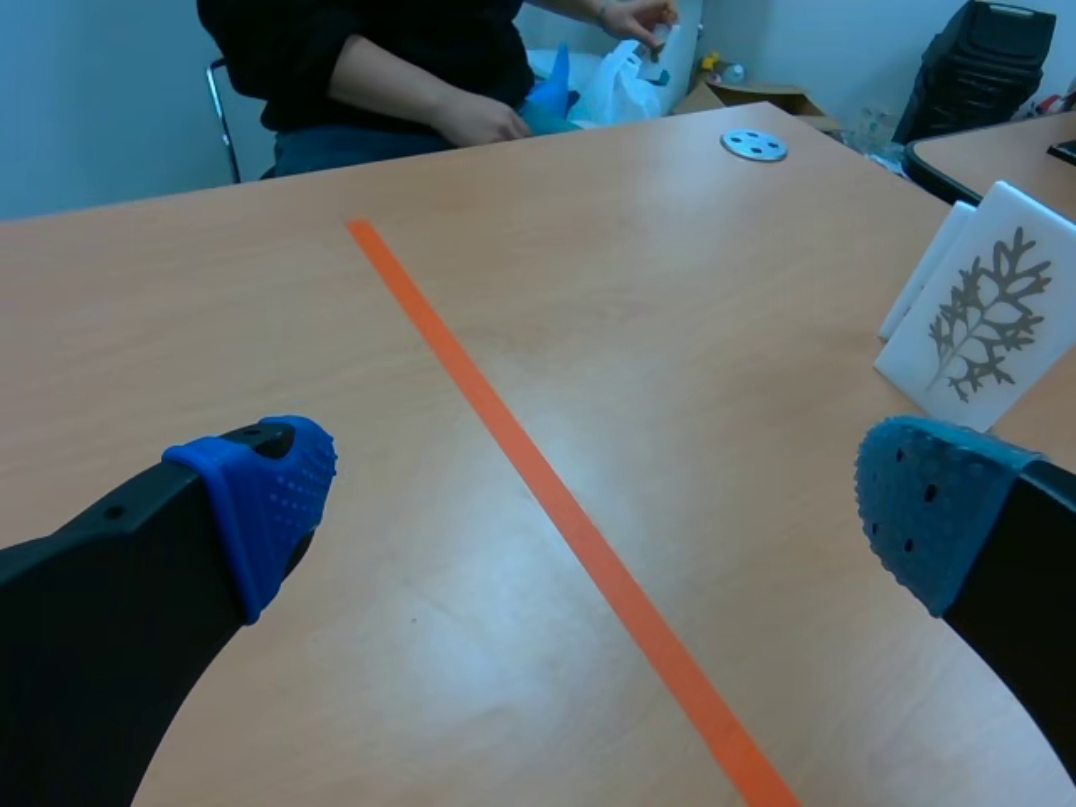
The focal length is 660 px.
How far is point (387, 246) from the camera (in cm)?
54.0
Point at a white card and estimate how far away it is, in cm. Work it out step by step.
Location: (962, 210)
Opposite edges: (884, 339), (966, 204)
Apparent span = √((966 − 884)² + (339 − 204)²) = 158 px
Actual span ≈ 11.4 cm
Distance = focal length × actual span ÷ apparent span = 660 × 11.4 ÷ 158 = 47.6 cm
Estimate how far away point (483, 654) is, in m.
0.315
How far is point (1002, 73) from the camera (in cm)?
187.6
